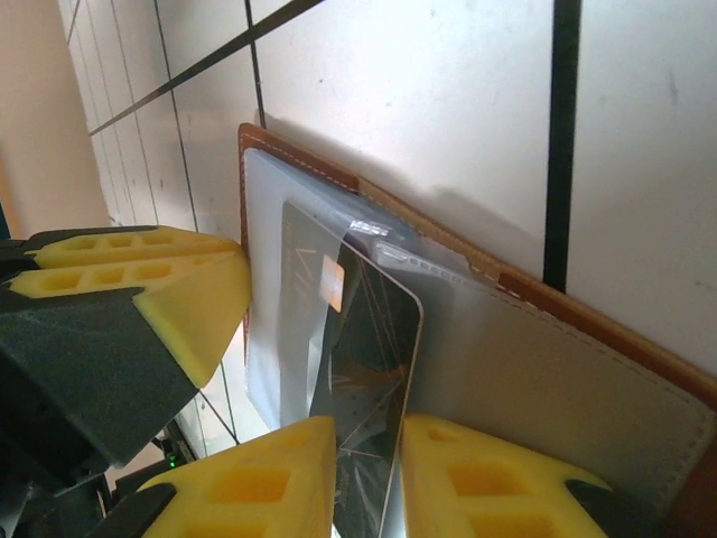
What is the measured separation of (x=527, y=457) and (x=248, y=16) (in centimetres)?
13.5

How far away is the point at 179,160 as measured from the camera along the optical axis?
0.745 feet

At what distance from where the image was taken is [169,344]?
121mm

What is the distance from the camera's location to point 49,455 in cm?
12.9

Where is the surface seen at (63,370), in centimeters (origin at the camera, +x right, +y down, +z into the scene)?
(-7.5, 2.5, 11.2)

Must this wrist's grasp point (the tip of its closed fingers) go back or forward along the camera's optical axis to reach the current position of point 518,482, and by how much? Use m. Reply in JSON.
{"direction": "back", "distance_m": 0.027}

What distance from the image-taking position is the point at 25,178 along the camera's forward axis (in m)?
0.547

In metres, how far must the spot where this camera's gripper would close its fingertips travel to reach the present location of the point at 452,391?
0.023

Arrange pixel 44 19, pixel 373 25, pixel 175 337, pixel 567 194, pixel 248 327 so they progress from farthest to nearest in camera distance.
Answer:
pixel 44 19, pixel 248 327, pixel 175 337, pixel 373 25, pixel 567 194

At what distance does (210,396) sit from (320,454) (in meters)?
0.253

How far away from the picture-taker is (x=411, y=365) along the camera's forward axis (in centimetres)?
8.3

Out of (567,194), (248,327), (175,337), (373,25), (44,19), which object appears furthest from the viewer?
(44,19)

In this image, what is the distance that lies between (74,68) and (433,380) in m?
0.612

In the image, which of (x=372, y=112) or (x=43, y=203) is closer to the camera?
(x=372, y=112)

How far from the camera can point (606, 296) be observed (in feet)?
0.201

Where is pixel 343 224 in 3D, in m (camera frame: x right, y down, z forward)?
(-0.003, -0.010, 0.093)

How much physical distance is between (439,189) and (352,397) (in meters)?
0.050

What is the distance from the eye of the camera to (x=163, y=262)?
0.132 metres

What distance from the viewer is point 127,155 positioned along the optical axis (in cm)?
34.9

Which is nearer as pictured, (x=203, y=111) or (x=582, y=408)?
(x=582, y=408)

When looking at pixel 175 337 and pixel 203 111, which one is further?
pixel 203 111

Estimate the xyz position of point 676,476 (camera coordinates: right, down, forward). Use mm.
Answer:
(42, 27, 57)

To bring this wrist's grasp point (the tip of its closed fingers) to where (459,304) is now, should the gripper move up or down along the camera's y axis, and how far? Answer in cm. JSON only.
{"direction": "up", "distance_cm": 2.9}

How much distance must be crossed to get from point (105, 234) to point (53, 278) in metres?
0.033

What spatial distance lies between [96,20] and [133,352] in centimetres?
32.9

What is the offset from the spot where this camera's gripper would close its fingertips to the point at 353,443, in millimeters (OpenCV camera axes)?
(-3, 5, 10)

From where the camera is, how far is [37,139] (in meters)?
0.543
